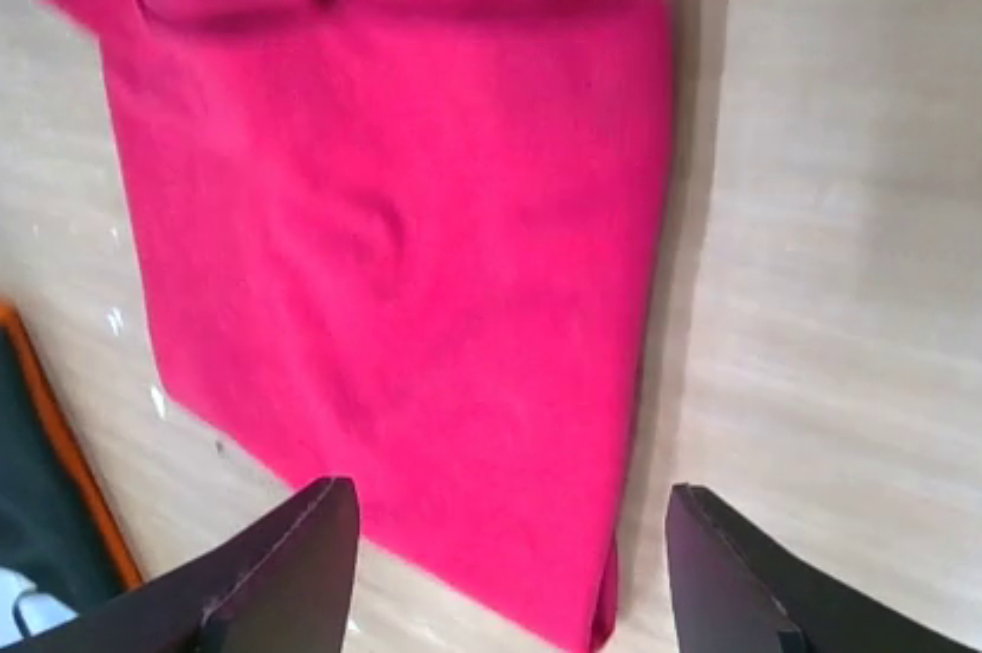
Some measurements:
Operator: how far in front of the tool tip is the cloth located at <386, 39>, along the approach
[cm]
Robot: 10.6 cm
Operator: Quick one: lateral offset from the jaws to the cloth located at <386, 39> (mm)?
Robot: left by 28 mm
